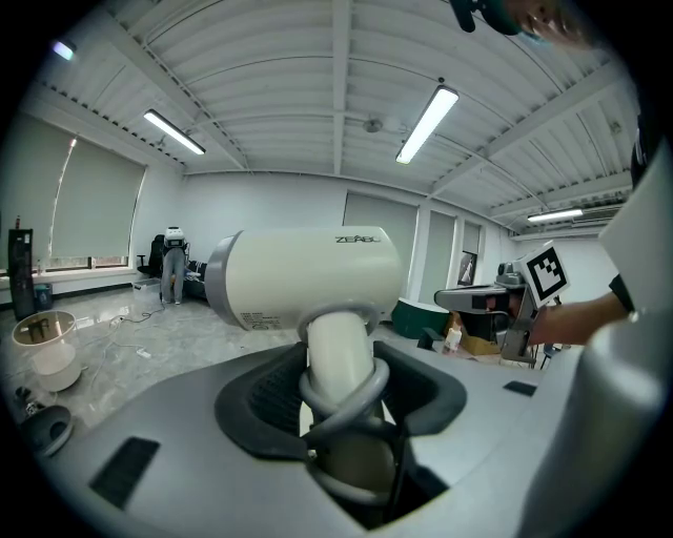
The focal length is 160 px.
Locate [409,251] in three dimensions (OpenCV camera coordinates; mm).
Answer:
(1473, -323, 3064)

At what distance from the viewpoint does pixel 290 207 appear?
9.240 feet

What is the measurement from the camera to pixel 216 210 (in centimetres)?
274.8

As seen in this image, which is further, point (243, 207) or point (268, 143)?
point (243, 207)

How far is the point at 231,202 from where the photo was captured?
9.034 feet

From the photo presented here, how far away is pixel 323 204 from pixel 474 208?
3.30 m

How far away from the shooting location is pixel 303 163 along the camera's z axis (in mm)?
2559

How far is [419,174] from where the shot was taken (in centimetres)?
241.1

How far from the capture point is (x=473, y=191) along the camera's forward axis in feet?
7.71

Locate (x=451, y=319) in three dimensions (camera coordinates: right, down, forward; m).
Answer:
(2.056, 0.951, 2.416)

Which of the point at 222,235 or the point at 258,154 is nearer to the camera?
the point at 258,154

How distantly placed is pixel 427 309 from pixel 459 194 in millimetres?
2463

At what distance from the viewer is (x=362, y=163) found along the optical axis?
2427 millimetres

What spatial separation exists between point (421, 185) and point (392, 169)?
696 millimetres

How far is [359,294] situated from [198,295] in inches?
126.92

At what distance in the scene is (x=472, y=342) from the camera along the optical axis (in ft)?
6.30

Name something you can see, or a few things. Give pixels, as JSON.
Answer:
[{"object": "white ribbed ceiling", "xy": [337, 96]}]
